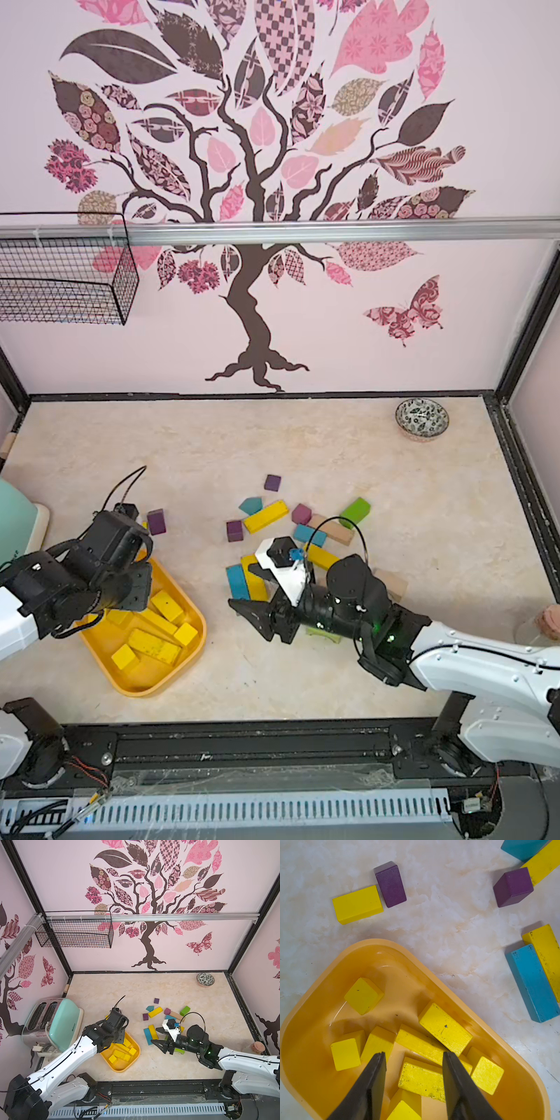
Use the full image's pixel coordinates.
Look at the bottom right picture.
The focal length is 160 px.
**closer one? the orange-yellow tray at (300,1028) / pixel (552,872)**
the orange-yellow tray at (300,1028)

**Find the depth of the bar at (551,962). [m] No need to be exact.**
0.21m

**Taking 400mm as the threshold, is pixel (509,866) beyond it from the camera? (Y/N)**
N

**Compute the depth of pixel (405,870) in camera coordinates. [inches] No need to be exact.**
8in

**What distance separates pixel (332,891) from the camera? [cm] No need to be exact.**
21cm

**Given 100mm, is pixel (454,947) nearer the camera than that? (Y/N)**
N

